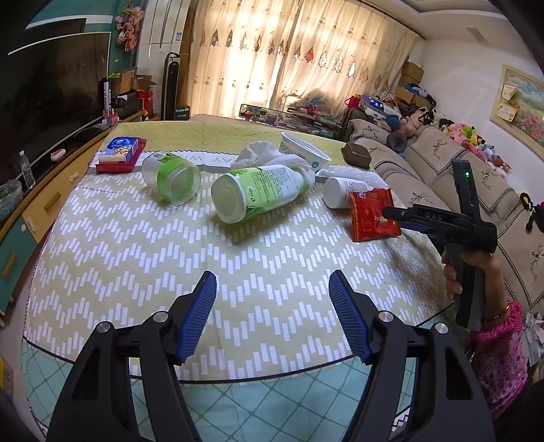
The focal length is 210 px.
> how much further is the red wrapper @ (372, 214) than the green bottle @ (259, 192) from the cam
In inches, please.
3.0 inches
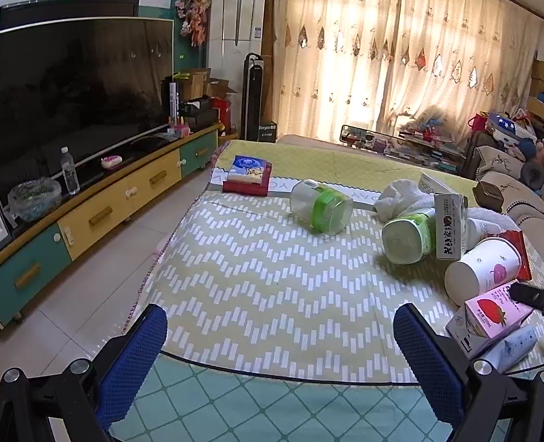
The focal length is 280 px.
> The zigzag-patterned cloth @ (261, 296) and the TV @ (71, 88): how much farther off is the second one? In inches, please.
32.2 inches
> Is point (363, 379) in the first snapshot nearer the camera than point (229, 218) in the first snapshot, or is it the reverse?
point (363, 379) in the first snapshot
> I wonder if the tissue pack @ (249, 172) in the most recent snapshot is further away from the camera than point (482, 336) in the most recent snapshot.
yes
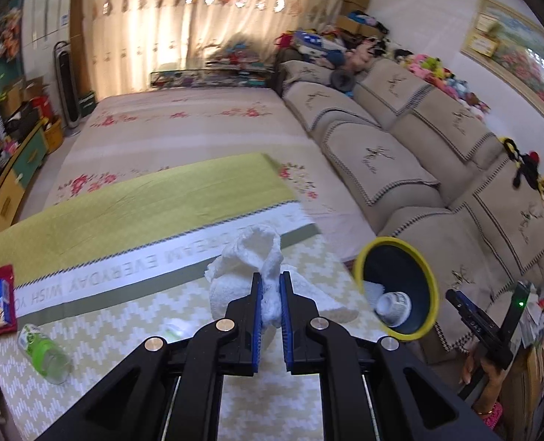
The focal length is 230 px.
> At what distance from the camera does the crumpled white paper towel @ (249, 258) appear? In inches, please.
5.2 inches
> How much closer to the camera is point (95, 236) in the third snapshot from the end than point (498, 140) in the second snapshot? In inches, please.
60.9 inches
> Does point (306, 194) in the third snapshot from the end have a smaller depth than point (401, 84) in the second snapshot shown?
yes
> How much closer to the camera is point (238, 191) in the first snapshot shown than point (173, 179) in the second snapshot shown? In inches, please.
62.9 inches
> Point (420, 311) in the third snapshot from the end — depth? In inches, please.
7.9 inches
